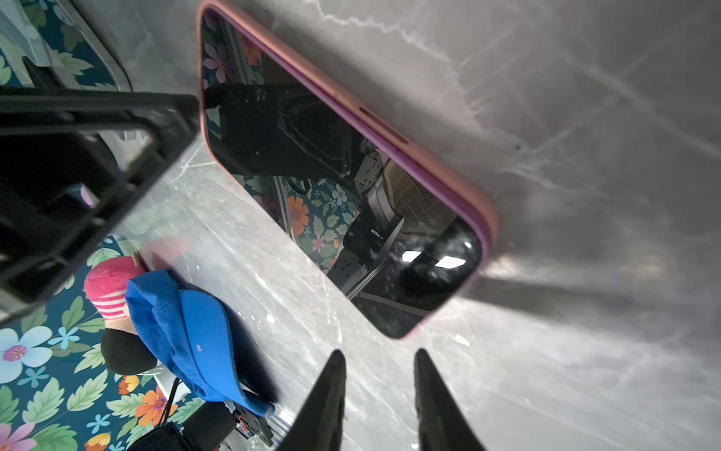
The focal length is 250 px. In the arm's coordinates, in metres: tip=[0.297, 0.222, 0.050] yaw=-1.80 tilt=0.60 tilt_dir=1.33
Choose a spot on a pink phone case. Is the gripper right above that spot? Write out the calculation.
Pink phone case: pixel (341, 100)
Spot straight below the gripper: (396, 328)
Error right in the image ≈ -0.028 m
Error up in the image ≈ 0.083 m
Image right, in the arm's axes = (cos(yaw), sin(yaw)) = (cos(-1.80), sin(-1.80)) = (-0.227, -0.974)
Image up, in the arm's axes = (-sin(yaw), cos(yaw)) = (0.974, -0.227)
Move = error right × image right + error up × image up = -0.028 × (-0.227, -0.974) + 0.083 × (0.974, -0.227) = (0.087, 0.008) m
Goal = tip + move = (0.297, 0.222) + (0.087, 0.008) = (0.384, 0.230) m
Length of the move = √(0.087² + 0.008²) = 0.087 m
Lined up (within 0.02 m)? 0.087 ≥ 0.02, so no
